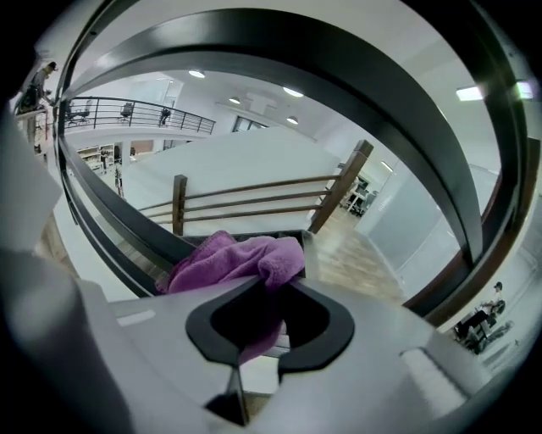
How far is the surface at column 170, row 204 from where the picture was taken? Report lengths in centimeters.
177.9 centimeters

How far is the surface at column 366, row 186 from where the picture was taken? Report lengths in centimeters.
612.0 centimeters

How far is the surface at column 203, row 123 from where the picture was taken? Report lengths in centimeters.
530.7 centimeters

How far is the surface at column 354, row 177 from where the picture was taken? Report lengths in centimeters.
121.7 centimeters

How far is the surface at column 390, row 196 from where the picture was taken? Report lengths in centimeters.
217.6 centimeters

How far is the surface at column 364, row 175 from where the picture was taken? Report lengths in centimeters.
587.2 centimeters

